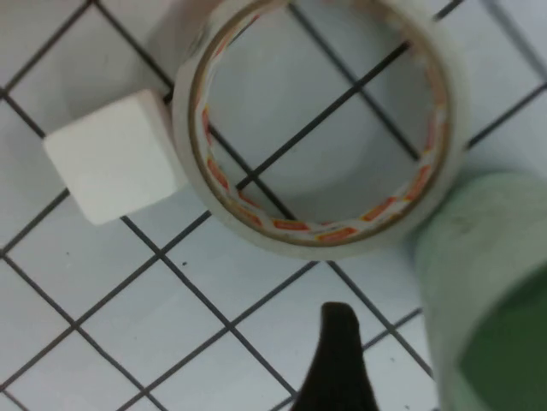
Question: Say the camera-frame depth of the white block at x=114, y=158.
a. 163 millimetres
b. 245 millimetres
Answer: a

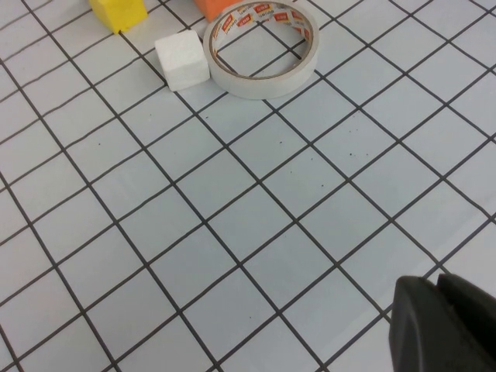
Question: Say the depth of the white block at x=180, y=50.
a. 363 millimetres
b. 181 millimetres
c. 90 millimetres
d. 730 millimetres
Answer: a

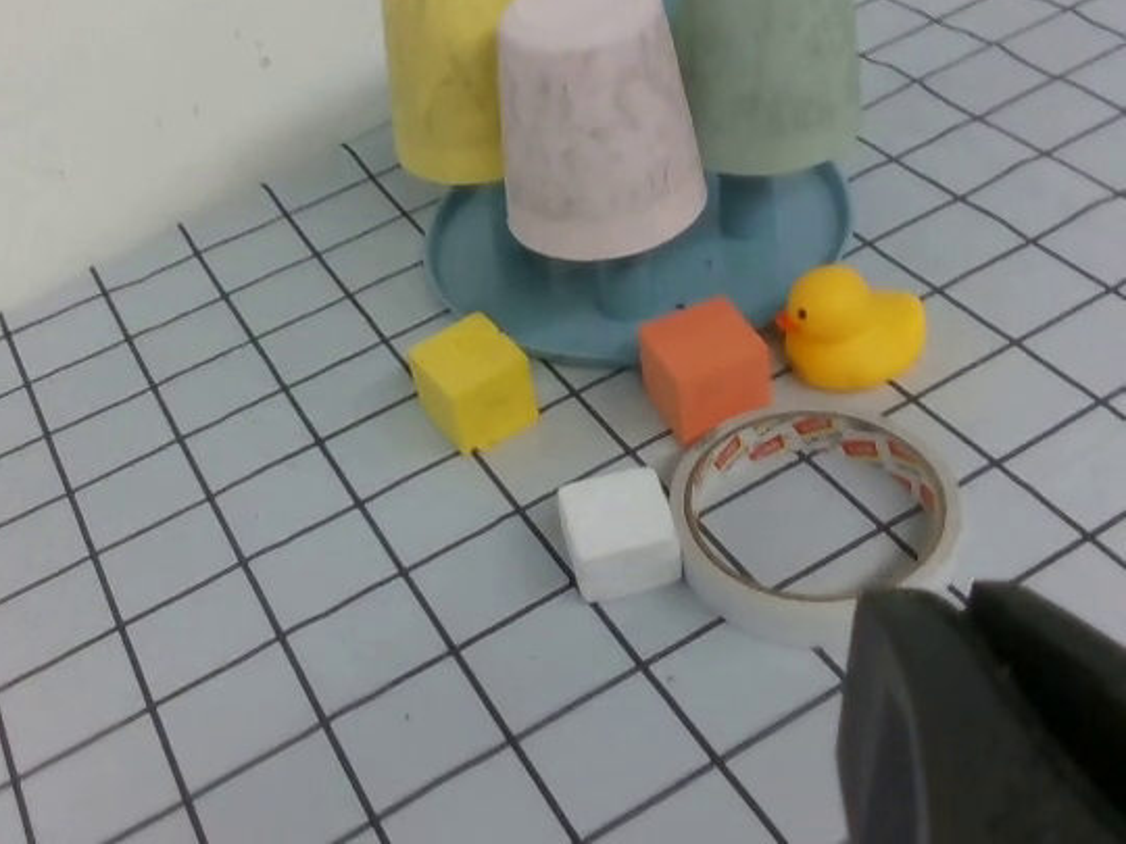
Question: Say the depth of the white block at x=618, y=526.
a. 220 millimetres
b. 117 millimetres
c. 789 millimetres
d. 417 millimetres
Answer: d

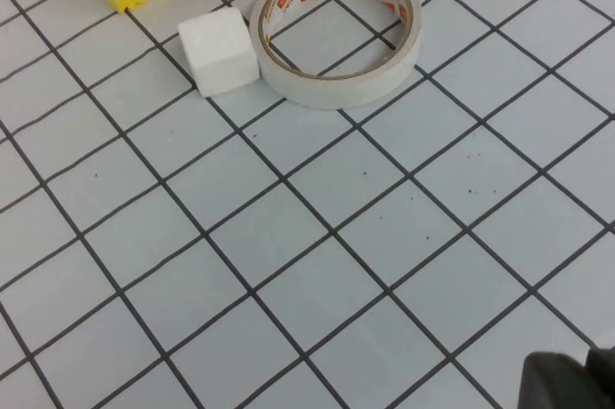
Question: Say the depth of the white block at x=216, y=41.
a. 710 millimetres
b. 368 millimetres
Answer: b

